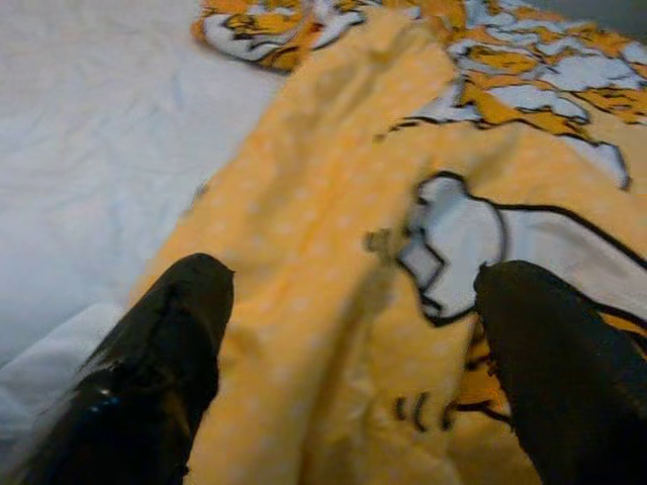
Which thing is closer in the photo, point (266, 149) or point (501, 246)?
point (501, 246)

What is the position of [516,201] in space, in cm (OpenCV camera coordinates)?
(13.4, -2.8, 28.5)

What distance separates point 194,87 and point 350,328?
1.340ft

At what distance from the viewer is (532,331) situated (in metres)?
0.081

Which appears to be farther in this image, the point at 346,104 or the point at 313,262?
the point at 346,104

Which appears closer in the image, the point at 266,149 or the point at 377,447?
the point at 377,447

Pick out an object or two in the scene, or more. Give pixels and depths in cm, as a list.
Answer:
- hanging blanket [334, 254]: 27.6 cm

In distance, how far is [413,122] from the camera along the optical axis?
1.137 ft

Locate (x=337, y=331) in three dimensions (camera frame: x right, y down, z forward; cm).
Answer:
(0.8, 5.3, 23.9)

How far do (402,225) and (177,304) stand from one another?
0.733 feet

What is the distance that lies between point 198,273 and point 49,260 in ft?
0.835

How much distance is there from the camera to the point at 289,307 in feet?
0.825

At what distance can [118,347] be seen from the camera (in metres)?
0.063

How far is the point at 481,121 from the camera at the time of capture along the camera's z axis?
33.3cm

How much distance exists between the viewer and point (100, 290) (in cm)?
26.3

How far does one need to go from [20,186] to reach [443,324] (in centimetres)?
35.4

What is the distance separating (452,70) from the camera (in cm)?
40.9

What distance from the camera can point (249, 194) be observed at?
31.2cm
